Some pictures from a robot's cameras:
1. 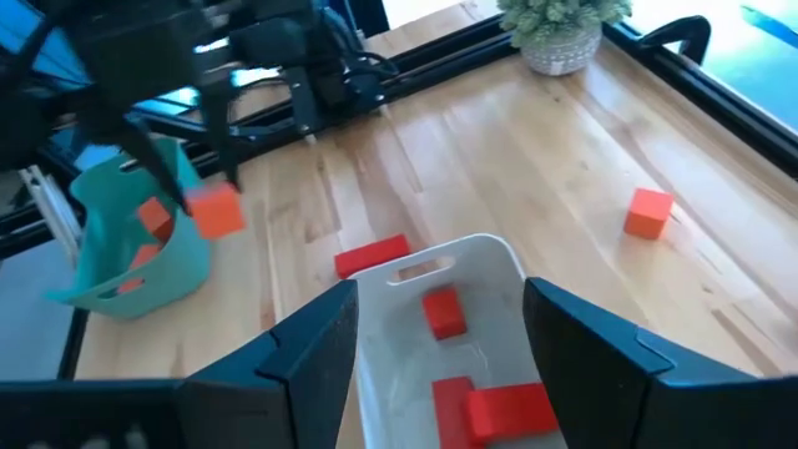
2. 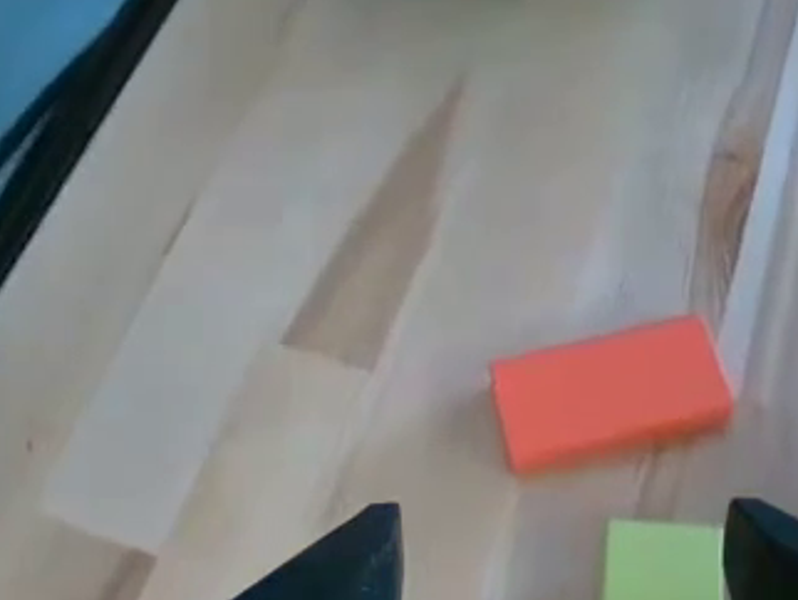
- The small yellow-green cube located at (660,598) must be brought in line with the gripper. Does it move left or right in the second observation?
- Left.
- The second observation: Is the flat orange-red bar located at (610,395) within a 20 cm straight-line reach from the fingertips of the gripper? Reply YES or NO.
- YES.
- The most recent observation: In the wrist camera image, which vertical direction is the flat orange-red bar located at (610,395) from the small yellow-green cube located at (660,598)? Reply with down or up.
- Up.
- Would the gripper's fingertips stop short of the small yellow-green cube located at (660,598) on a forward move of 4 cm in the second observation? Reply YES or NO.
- YES.
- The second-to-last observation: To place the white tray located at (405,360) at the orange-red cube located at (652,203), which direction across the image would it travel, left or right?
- Right.
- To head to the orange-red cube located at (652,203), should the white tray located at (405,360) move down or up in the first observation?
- Up.
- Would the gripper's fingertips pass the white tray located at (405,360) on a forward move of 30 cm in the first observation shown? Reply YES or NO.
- YES.
